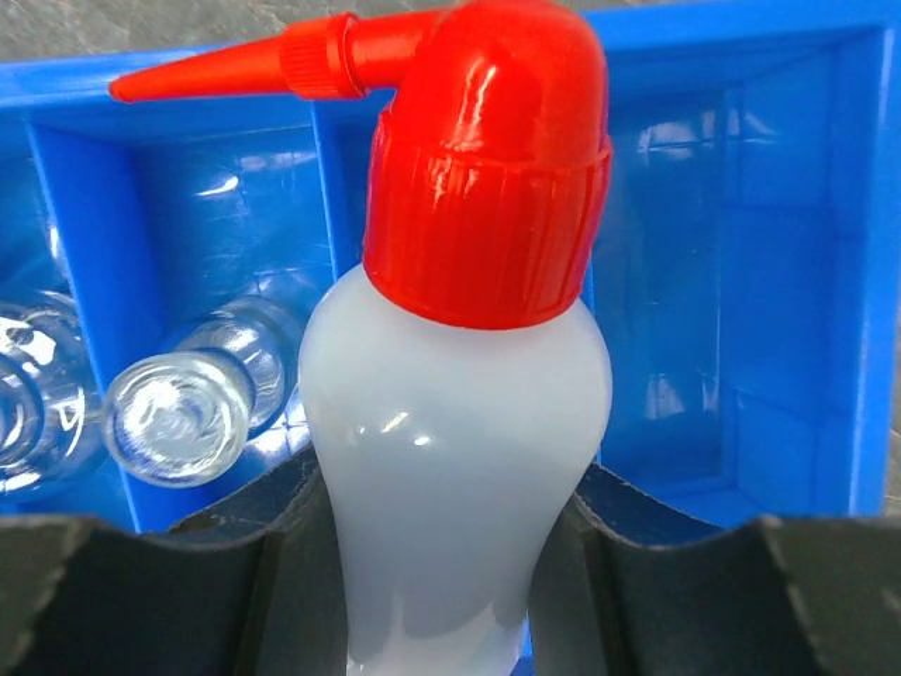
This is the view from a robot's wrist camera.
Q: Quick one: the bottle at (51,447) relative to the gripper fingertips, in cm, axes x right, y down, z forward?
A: (-13.1, 1.5, 3.3)
